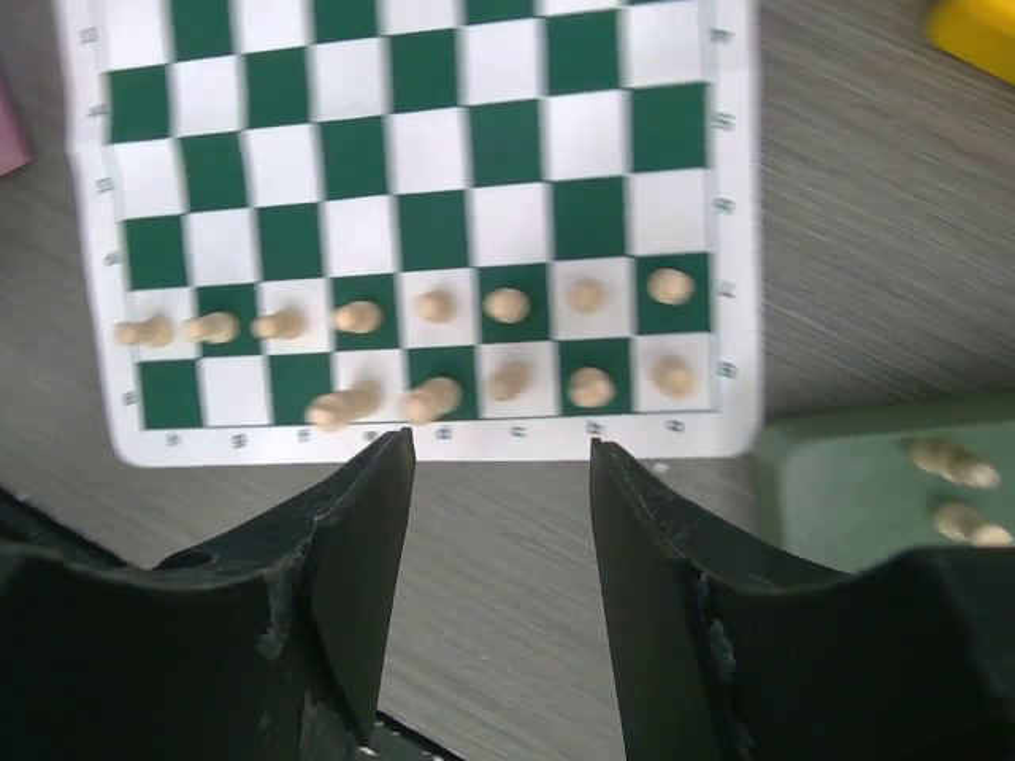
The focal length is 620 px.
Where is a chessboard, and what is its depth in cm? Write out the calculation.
Location: (463, 221)
Edges: (82, 233), (755, 226)
Size in pixels = sqrt((755 - 82)**2 + (233 - 226)**2) = 673 px
Physical size ~ 33.6 cm
Distance = focal length * physical size / size in pixels = 620 * 33.6 / 673 = 31.0 cm
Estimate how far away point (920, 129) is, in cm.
26.4
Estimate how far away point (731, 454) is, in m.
0.290
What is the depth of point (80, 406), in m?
0.334
